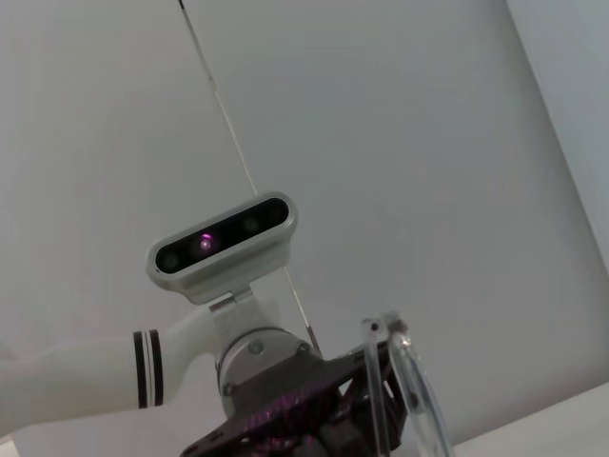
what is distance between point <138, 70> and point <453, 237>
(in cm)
Somewhere around 44.8 centimeters.
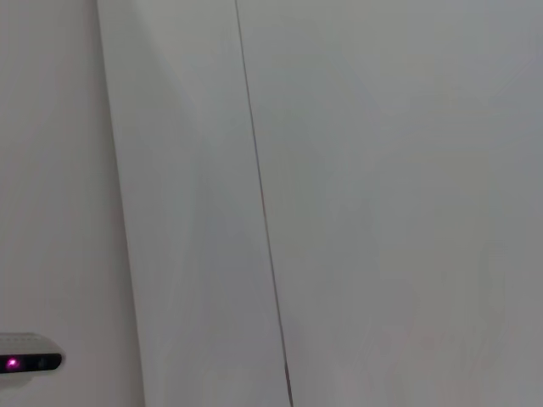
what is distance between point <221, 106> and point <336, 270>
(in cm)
Somewhere around 26.9 centimeters.
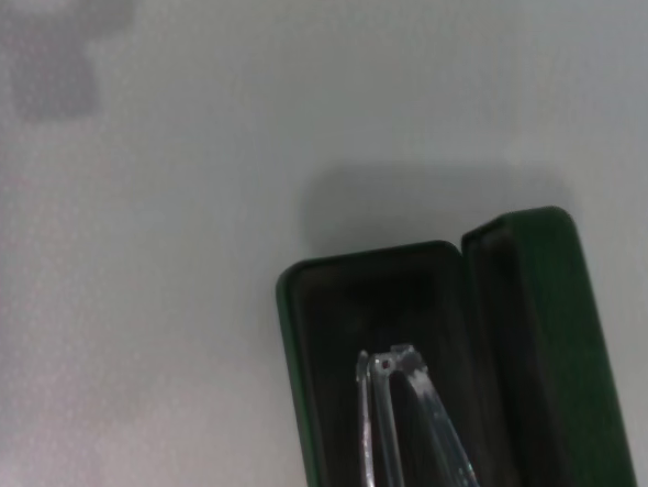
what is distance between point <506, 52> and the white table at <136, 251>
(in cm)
Somewhere around 16.5 centimeters.
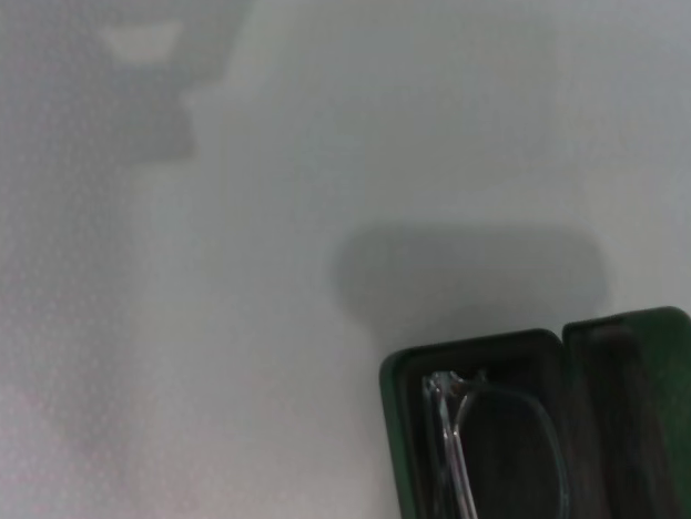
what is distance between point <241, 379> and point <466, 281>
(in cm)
Somewhere around 9.0 centimeters.
